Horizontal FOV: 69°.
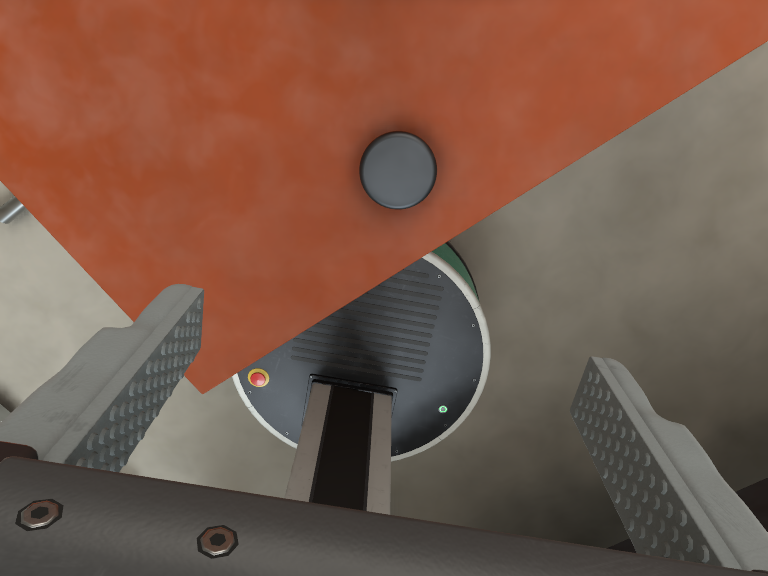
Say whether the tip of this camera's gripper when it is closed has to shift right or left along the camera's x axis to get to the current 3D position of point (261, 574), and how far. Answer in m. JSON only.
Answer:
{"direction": "left", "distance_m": 0.017}

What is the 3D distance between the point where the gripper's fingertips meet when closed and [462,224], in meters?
0.286

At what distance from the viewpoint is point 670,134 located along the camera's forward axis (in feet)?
4.209

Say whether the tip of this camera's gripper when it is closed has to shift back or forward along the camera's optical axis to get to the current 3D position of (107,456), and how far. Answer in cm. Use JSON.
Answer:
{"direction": "back", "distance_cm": 5.7}

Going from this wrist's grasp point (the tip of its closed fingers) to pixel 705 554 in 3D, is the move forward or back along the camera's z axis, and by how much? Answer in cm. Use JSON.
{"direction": "back", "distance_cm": 6.4}

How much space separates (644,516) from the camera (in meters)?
0.120

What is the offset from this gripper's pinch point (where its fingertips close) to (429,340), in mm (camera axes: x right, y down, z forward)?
(94, 93, 1035)

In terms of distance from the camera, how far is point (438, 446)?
1.640 meters

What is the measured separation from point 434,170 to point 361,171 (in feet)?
0.170

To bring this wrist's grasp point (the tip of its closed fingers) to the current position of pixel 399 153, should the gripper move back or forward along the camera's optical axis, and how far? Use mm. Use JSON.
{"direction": "forward", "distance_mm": 230}

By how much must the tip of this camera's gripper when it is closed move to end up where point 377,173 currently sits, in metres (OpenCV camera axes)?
(-0.008, -0.100, 0.236)

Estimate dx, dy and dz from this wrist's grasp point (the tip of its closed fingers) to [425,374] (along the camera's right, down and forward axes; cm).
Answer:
(8.8, 17.1, 106.8)

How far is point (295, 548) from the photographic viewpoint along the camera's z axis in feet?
0.222

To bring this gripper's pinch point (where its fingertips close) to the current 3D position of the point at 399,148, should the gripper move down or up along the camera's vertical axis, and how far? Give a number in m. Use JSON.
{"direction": "up", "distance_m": 0.116}

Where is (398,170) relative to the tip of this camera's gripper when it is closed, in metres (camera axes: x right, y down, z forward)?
(0.007, -0.102, 0.235)

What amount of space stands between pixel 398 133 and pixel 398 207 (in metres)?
0.052

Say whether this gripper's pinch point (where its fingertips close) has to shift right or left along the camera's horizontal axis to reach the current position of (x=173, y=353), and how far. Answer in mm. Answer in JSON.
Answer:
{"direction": "left", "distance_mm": 55}

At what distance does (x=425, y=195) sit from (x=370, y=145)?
53mm

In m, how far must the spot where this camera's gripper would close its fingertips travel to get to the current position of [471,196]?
0.285

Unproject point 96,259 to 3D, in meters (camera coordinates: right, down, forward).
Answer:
(-0.232, -0.023, 0.454)
